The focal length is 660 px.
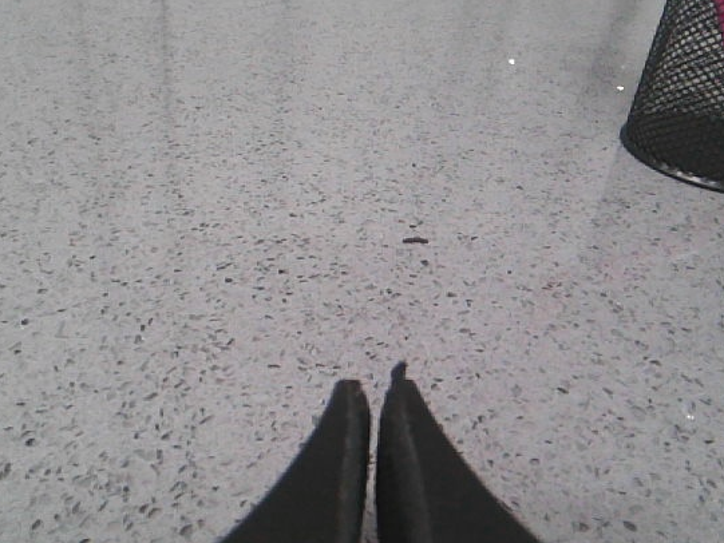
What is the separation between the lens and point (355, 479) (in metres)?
0.083

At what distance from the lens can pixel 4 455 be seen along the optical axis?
0.157 m

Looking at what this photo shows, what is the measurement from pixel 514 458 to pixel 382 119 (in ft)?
0.640

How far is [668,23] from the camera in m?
0.283

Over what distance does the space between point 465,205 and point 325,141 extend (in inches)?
2.94

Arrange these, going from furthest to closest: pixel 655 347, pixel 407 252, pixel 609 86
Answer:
1. pixel 609 86
2. pixel 407 252
3. pixel 655 347

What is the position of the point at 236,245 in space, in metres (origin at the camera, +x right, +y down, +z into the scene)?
(-0.043, -0.009, 0.227)

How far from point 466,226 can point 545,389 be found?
81 mm

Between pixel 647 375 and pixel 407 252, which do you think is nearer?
pixel 647 375

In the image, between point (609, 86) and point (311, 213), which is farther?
point (609, 86)

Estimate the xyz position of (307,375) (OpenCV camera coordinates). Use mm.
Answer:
(-15, 28, 182)

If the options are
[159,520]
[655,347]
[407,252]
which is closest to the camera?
[159,520]

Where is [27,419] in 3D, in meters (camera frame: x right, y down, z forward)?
(-0.081, 0.035, 0.165)

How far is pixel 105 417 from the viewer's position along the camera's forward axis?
16.7 cm

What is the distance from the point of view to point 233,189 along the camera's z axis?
0.256 metres

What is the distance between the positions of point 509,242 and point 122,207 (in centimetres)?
14.0

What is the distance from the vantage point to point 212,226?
23.4 cm

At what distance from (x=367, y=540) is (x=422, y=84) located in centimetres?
26.5

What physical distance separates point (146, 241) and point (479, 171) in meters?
0.140

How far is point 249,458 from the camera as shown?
16.0cm

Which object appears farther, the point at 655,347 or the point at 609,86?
the point at 609,86

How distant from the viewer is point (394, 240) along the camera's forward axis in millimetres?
236

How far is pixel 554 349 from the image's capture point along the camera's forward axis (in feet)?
0.645
